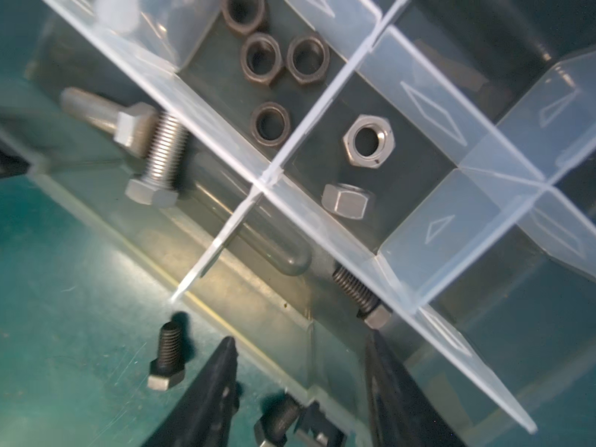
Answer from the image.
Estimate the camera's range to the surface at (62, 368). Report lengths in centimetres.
18.5 cm.
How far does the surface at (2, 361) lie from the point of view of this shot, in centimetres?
18.7 cm.
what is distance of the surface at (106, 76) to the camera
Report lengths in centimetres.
13.3 cm.
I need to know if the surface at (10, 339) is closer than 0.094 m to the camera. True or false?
False.
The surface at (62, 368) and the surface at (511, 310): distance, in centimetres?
30.5 cm.
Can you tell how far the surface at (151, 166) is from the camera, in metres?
0.127 m.
